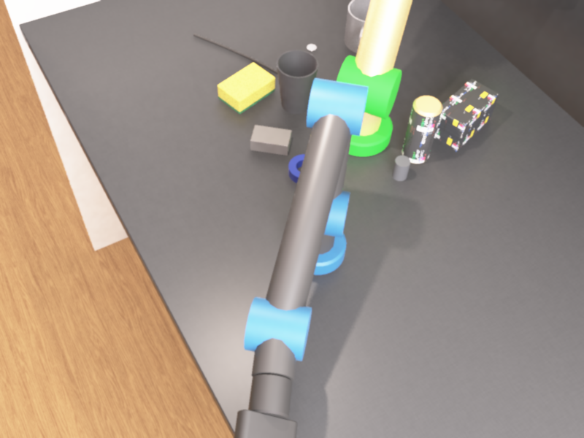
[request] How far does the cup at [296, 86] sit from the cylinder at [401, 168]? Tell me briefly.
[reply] I get 0.26 m.
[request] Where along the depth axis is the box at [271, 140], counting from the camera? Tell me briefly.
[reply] Maybe 1.29 m.
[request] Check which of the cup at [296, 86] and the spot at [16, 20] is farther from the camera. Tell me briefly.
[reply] Farther: the spot at [16, 20]
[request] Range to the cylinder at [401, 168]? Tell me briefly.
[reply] It's roughly 1.25 m from the lens.
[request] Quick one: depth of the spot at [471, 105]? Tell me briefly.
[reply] That's 1.31 m.
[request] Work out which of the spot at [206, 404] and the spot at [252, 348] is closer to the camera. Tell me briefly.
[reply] The spot at [252, 348], by the look of it.
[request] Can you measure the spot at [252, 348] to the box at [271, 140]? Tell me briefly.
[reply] Somewhere around 0.49 m.
